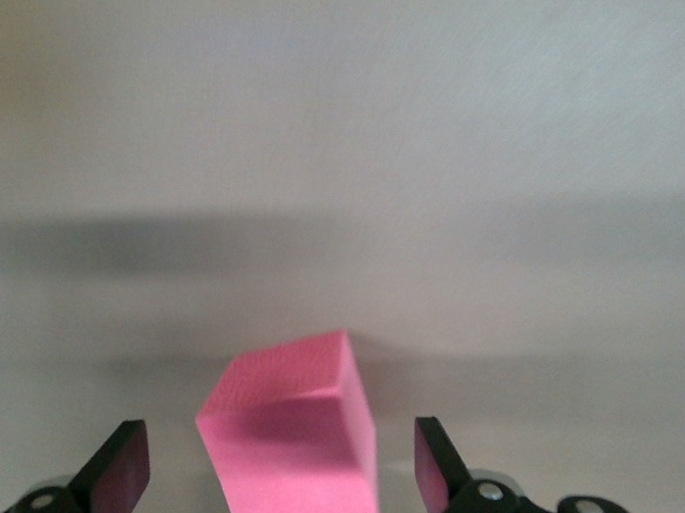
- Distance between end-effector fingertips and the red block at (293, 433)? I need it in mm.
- 6 millimetres.
